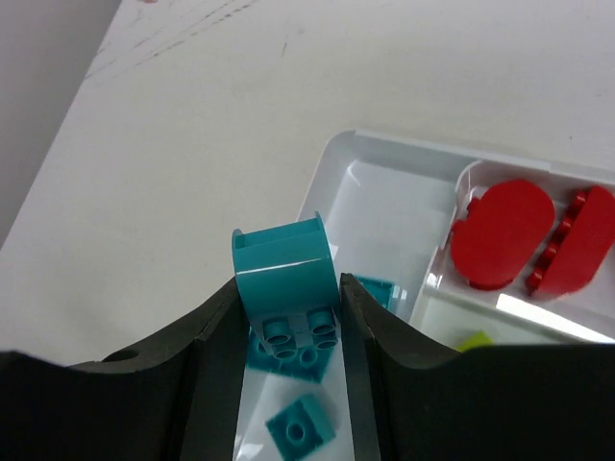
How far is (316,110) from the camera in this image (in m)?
0.324

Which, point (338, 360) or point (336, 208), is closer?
point (338, 360)

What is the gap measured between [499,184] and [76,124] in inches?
19.15

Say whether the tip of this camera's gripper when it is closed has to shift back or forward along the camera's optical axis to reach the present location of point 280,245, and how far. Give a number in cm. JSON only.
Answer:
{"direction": "back", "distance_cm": 1.9}

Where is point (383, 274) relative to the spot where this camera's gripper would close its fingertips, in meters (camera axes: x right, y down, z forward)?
(0.056, 0.009, 0.112)

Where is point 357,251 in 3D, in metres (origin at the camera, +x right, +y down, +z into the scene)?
(0.035, 0.013, 0.273)

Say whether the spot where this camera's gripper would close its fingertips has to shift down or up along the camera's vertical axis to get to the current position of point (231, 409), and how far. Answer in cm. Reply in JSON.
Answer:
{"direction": "down", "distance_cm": 2.9}

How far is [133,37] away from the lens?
0.470 metres

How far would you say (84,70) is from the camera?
1.696ft

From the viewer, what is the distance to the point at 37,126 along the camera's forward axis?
1.698 ft

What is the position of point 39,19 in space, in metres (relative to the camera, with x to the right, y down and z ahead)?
(-0.349, -0.277, 0.487)

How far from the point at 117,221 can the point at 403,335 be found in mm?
377

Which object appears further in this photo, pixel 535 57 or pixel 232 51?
pixel 232 51

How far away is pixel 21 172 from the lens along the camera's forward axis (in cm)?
51.8

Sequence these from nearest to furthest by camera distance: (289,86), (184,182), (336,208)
1. (336,208)
2. (289,86)
3. (184,182)

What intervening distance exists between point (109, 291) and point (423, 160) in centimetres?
31.4

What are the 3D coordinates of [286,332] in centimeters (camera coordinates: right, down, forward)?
(-0.8, 3.5, 13.4)

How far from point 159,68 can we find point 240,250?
1.268 feet

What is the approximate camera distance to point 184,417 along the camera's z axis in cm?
6.6

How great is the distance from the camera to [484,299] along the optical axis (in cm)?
22.3

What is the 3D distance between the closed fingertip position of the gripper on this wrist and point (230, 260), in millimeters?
181

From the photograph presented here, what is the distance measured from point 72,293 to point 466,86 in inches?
16.31

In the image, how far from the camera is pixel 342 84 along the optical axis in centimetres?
32.1

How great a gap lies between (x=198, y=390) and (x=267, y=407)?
0.216m

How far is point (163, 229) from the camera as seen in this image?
1.184 feet

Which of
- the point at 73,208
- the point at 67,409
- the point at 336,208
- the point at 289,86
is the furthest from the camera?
the point at 73,208

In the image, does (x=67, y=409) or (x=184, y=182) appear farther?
(x=184, y=182)
